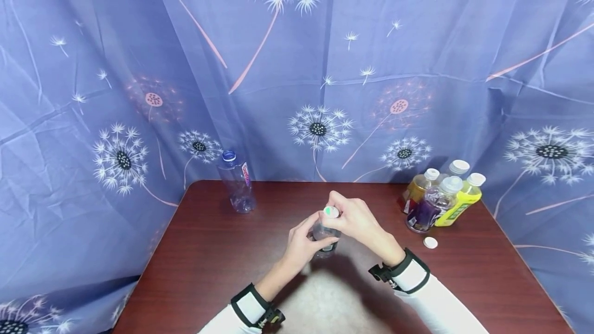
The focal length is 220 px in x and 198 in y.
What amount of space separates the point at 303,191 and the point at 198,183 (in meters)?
0.385

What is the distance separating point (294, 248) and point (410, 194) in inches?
15.56

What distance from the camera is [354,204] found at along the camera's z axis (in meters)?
0.423

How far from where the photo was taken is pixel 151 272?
57.2 centimetres

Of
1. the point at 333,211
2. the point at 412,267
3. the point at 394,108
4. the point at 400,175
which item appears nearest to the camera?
the point at 412,267

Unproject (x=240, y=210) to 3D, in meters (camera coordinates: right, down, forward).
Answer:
(-0.174, 0.155, 0.712)

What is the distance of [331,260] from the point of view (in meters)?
0.587

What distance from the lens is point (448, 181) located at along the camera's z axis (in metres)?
0.506

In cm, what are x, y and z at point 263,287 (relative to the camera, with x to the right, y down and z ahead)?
(-5.9, 25.7, 42.4)

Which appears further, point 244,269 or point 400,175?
point 400,175

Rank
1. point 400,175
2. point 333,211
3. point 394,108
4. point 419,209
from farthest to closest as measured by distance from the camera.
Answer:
point 400,175
point 419,209
point 394,108
point 333,211

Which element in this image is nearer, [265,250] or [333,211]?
[333,211]

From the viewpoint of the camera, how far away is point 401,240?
63.6cm

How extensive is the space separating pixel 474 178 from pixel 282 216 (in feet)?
1.699

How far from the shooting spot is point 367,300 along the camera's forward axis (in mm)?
518

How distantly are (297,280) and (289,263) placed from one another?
0.158 m

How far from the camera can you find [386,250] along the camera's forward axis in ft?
1.296

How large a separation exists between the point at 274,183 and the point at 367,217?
459 millimetres

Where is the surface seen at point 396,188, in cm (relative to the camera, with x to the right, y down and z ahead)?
(35.8, 8.5, 77.8)

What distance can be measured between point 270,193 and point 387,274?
1.547 ft

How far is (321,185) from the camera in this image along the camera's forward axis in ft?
2.695

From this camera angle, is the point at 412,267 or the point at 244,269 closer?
the point at 412,267

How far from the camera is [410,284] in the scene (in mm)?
368
